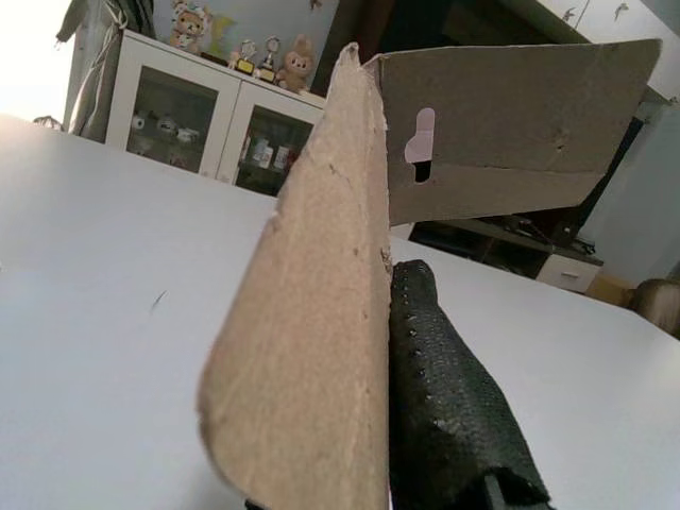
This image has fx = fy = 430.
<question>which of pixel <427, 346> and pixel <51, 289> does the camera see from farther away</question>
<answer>pixel <51, 289></answer>
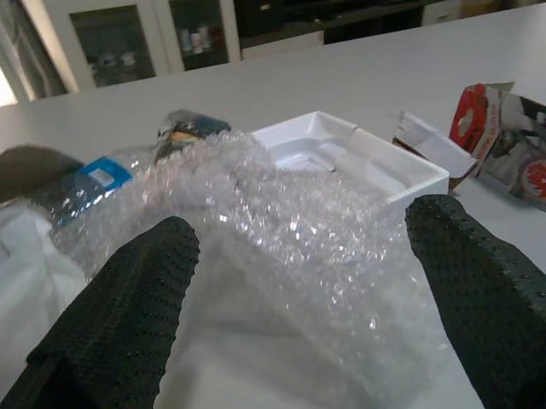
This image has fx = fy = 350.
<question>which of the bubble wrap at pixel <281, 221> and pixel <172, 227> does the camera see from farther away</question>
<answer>the bubble wrap at pixel <281, 221></answer>
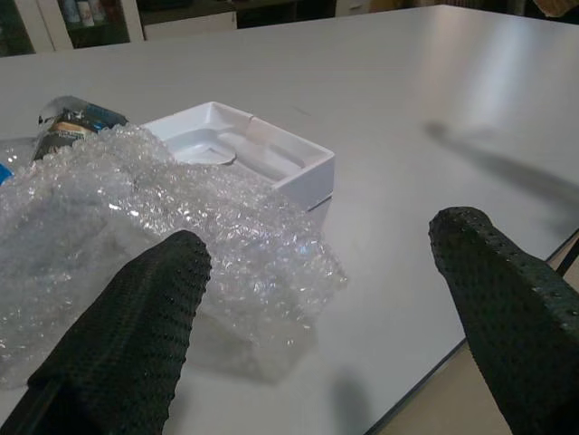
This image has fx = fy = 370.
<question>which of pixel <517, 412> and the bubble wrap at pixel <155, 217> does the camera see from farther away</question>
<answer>the bubble wrap at pixel <155, 217></answer>
